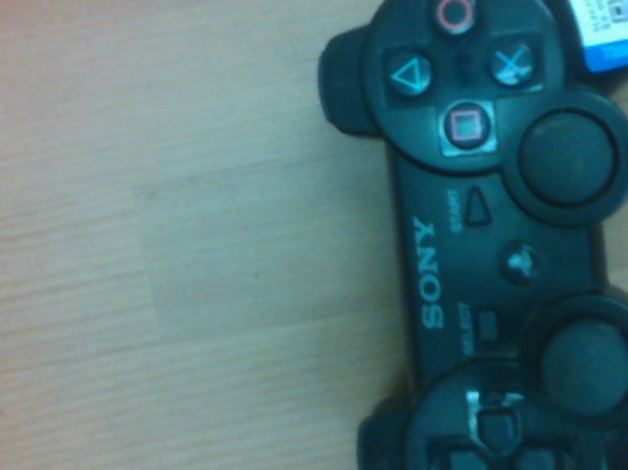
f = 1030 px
Operator: Can you tell me which is farther away, the surface at (615,218) or the white-and-blue sticker? Not visible? Then just say not visible.
Robot: I think the surface at (615,218).
Operator: Find the gamepad. Give the pixel, then the depth in inches. Not visible? Then just say not visible.
Robot: (521,265), 9.0 inches
